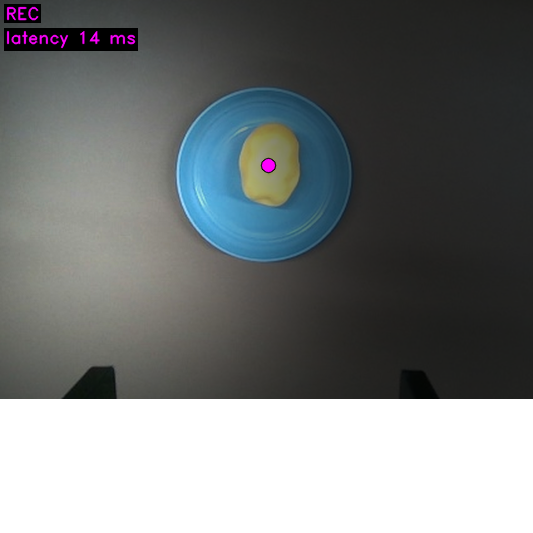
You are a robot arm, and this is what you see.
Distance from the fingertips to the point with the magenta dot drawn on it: 37.0 centimeters.
